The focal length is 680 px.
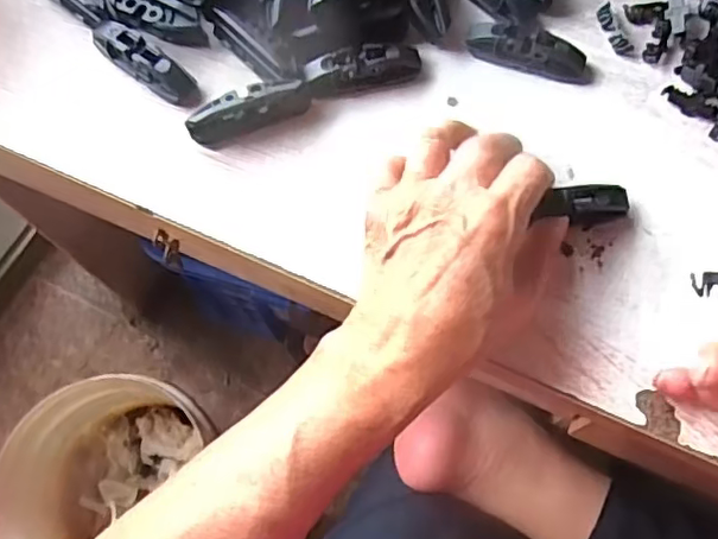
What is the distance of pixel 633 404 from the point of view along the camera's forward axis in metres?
0.340

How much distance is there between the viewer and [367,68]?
0.396 metres

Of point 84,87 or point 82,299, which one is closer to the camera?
point 84,87

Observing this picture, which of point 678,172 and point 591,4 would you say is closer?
point 678,172

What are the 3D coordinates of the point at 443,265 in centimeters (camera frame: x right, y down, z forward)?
(3.9, -0.2, 30.7)

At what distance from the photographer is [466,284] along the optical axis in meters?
0.304

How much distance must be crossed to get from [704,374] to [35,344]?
3.646 ft

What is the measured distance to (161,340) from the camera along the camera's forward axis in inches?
45.25

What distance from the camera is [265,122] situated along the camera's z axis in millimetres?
400

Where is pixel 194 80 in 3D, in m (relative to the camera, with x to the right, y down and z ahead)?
(-0.099, -0.114, 0.410)

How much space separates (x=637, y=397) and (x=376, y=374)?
0.141m

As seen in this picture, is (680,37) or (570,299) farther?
(680,37)

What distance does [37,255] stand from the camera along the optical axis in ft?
3.840

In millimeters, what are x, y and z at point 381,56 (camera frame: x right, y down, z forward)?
(14, -126, 397)

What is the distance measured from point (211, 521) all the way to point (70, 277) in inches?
38.83

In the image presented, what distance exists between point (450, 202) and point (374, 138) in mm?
102

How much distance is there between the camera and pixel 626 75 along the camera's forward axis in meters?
0.406

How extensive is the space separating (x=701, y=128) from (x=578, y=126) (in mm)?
73

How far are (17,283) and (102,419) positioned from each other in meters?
0.326

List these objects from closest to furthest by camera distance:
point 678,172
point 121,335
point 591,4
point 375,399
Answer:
1. point 375,399
2. point 678,172
3. point 591,4
4. point 121,335

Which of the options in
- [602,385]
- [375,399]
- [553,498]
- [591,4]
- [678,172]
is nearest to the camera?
[375,399]

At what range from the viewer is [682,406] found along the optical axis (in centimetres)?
33.8

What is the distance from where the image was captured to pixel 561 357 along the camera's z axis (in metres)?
0.349
